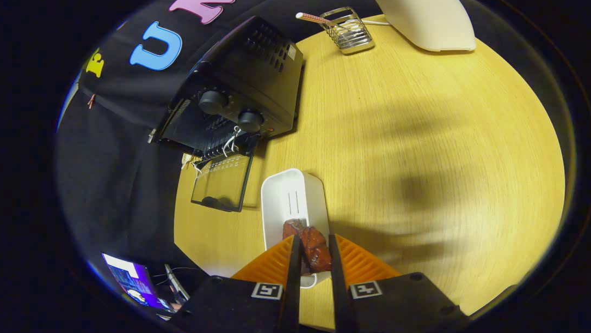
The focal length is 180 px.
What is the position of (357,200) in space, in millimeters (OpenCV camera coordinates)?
(71, 46, 196)

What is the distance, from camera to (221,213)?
1.264 ft

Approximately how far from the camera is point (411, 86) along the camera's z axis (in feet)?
0.596

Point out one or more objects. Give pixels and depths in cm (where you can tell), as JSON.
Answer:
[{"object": "white rounded appliance", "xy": [425, 14]}, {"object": "white oblong dish", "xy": [291, 183], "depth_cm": 24.2}, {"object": "lit screen", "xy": [134, 282]}, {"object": "black toaster oven", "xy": [256, 74], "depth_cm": 21.4}, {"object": "wooden table", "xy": [422, 143], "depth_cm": 16.0}, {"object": "small wire rack", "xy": [350, 32]}]

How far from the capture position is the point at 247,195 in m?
0.330

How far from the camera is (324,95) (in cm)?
27.9

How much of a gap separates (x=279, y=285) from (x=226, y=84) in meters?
0.223

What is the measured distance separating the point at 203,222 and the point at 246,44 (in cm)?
50.7

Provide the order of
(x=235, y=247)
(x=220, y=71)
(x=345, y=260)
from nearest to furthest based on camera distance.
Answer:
(x=345, y=260) < (x=220, y=71) < (x=235, y=247)

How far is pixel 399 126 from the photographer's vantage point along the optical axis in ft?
0.600

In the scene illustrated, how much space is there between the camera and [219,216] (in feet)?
1.274

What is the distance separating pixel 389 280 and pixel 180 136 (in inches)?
20.10

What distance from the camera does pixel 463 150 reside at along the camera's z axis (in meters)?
0.125

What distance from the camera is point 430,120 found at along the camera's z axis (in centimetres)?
15.8

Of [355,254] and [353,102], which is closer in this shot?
[355,254]

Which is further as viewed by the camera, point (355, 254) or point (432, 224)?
point (432, 224)

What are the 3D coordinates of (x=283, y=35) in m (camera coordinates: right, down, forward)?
(-0.036, -0.323, 0.282)

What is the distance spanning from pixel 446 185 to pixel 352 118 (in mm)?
157
